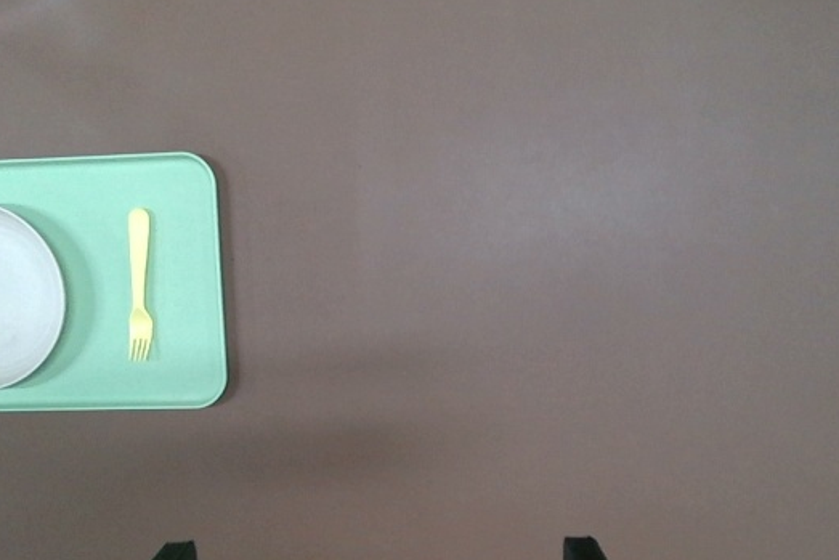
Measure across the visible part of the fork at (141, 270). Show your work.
Real size ≈ 15.8 cm
Edge pixels: (141, 209), (141, 360)
Apparent size = 360 - 209 = 151 px
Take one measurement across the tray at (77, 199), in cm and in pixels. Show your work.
Real size ≈ 26.6 cm
Edge pixels: (61, 159), (66, 410)
Apparent size = √((66 - 61)² + (410 - 159)²) = 251 px
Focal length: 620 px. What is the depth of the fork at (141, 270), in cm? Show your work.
Depth = focal length · real size / apparent size = 620 · 15.8 / 151 = 64.9 cm
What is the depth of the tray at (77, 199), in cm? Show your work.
Depth = focal length · real size / apparent size = 620 · 26.6 / 251 = 65.7 cm
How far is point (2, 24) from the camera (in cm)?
63.4
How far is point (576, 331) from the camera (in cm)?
63.0
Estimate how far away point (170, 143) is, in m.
0.636
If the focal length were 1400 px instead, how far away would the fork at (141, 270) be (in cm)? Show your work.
Depth = focal length · real size / apparent size = 1400 · 15.8 / 151 = 146.5 cm
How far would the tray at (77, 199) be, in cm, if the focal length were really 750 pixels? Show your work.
Depth = focal length · real size / apparent size = 750 · 26.6 / 251 = 79.5 cm
